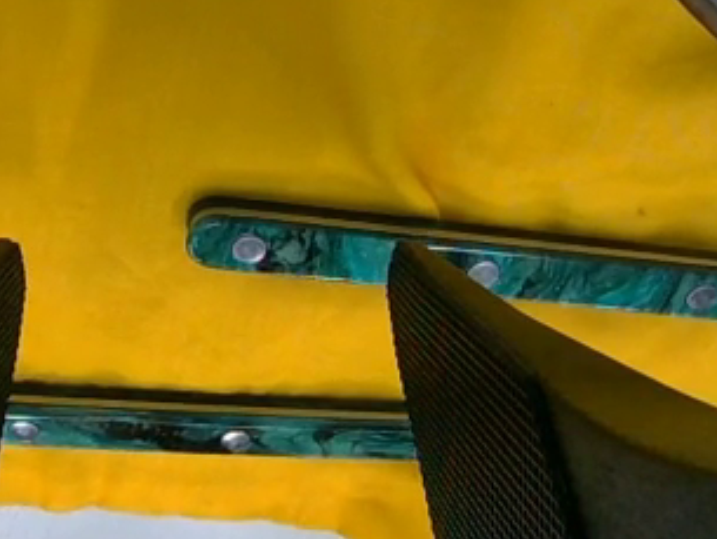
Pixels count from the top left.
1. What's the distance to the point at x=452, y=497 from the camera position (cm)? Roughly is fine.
12
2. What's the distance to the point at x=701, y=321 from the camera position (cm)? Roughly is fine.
21
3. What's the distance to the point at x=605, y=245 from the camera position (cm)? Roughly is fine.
19
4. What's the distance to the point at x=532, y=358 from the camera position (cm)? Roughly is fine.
10
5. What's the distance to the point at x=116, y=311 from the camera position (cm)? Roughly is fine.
18
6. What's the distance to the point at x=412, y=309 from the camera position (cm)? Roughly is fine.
14
